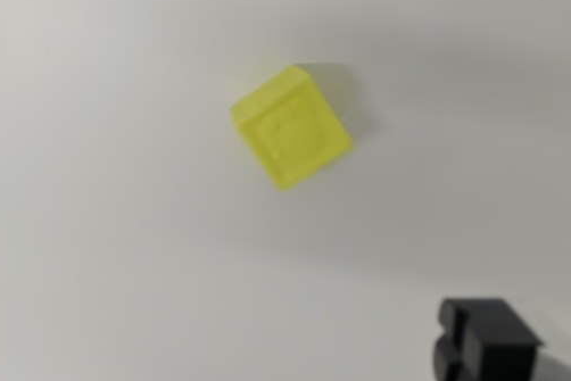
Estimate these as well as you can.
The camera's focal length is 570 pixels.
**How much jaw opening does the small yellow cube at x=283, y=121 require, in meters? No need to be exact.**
0.05 m

